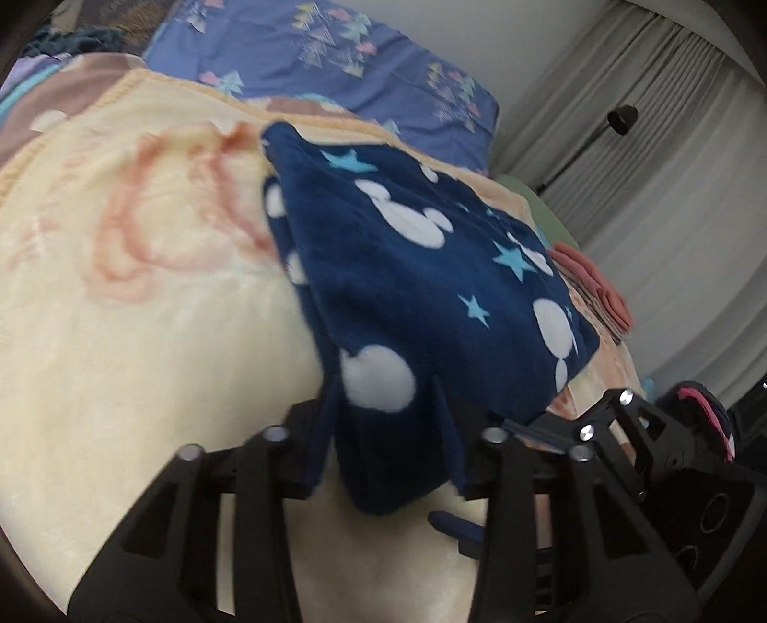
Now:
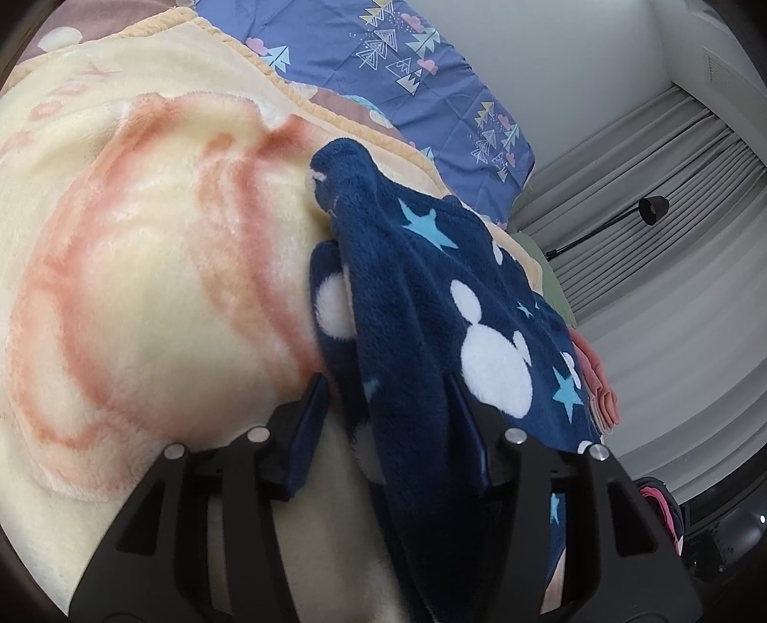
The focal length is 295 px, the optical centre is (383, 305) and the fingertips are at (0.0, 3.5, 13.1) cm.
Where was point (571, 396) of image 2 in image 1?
[519, 262]
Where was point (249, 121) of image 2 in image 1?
[211, 134]
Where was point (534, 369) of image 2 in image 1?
[459, 235]
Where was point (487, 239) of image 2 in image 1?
[413, 164]
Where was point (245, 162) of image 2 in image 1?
[213, 157]
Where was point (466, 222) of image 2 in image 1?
[388, 154]
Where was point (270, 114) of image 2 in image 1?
[225, 126]
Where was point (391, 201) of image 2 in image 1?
[314, 152]
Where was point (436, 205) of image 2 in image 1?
[359, 148]
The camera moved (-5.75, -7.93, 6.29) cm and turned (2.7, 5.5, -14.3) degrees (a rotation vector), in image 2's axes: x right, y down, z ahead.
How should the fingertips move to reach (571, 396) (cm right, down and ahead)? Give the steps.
Match in image 1: (519, 262)
Lens distortion: too large to triangulate
Depth: about 21.1 cm
Right of the camera: about 16.4 cm
Down from the camera: about 7.9 cm
Offset = (right, down, depth) - fingertips = (16.4, 7.9, 21.1) - (0.0, 3.5, 13.1) = (16.4, 4.4, 8.0) cm
Between the fingers? no
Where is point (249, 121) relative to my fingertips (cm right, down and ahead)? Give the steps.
Match in image 1: (211, 134)
Lens distortion: too large to triangulate
Depth: about 14.4 cm
Right of the camera: about -8.4 cm
Down from the camera: about -11.5 cm
Offset = (right, down, depth) - fingertips = (-8.4, -11.5, 14.4) - (0.0, 3.5, 13.1) = (-8.4, -15.0, 1.3) cm
Between the fingers? no
